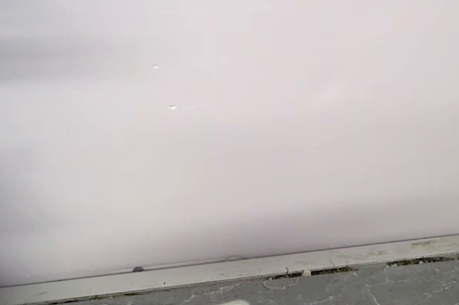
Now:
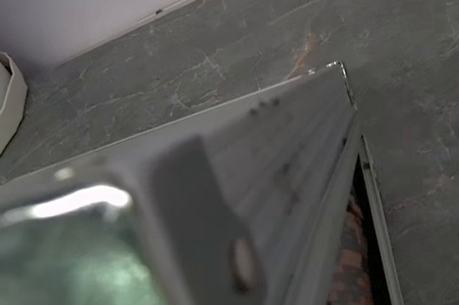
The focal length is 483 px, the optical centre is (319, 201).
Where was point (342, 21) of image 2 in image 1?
out of view
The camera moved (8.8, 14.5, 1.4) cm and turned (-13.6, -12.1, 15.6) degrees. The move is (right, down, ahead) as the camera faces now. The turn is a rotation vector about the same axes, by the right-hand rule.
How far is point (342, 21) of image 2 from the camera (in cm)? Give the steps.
Match in image 1: out of view, so can't triangulate
Estimated depth ≈ 33.7 cm
